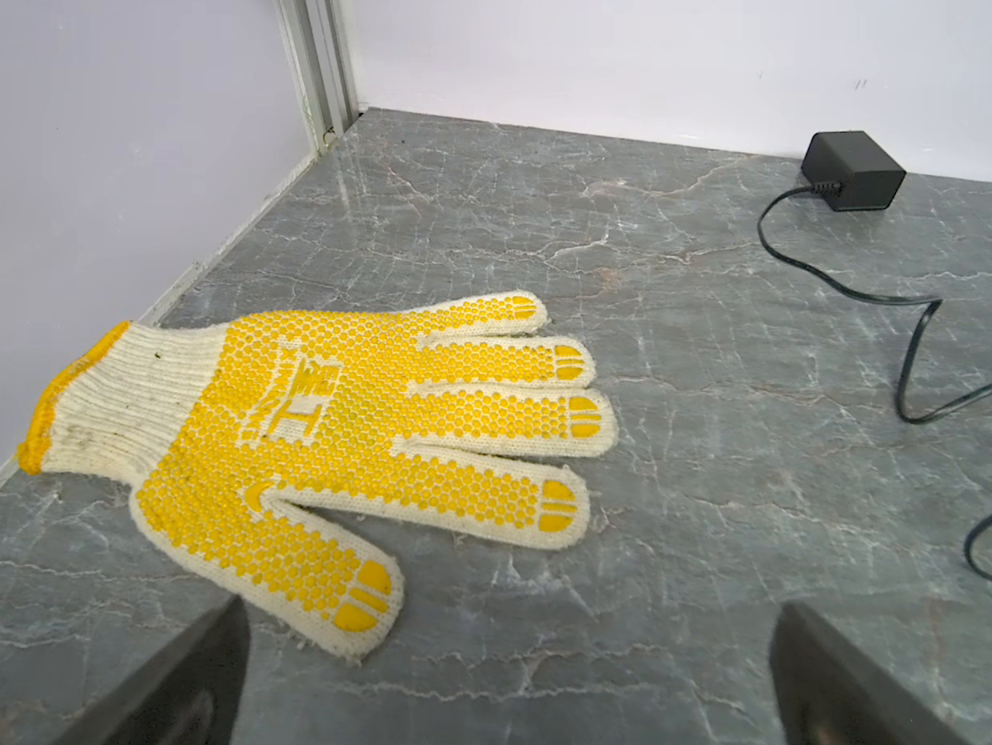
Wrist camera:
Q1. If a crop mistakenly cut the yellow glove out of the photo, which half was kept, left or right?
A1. Right.

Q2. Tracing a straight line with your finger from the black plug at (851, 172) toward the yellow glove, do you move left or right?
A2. Left.

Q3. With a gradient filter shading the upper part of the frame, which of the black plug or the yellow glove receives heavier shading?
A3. The black plug.

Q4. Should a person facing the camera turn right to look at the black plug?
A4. No.

